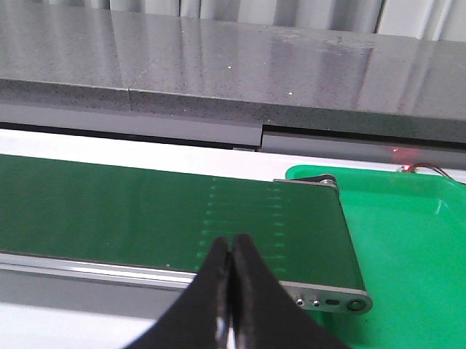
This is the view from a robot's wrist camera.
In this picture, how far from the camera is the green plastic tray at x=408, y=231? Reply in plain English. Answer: The depth is 468 millimetres.
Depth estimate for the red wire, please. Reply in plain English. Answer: It's 589 millimetres away.
